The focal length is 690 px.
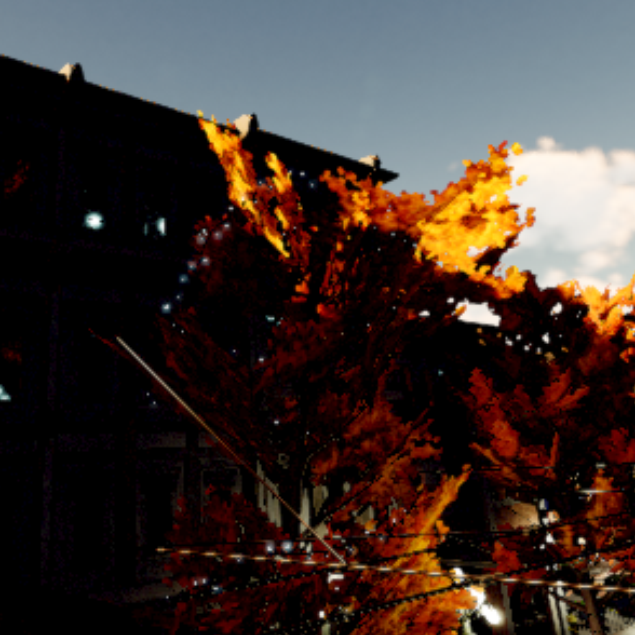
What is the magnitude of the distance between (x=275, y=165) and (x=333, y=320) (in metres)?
2.62

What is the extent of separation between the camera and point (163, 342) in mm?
13184

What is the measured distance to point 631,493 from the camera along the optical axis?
76.7 feet

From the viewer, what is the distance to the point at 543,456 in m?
17.9

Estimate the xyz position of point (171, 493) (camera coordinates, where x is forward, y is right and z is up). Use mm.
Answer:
(15369, -3213, -3559)

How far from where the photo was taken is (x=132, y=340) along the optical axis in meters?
15.1

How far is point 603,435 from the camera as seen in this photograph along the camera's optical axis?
20.0 metres

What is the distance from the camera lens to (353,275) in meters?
11.9

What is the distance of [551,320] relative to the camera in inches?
776

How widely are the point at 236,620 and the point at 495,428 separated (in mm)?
9228

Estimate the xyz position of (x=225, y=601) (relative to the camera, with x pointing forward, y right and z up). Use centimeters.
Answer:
(1015, -134, -369)

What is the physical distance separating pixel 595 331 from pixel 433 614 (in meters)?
8.68

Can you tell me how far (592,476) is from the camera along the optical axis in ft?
62.9

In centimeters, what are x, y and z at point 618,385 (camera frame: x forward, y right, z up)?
(1876, 727, -139)

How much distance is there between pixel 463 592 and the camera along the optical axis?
12323 millimetres

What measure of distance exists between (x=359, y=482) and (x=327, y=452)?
98 cm
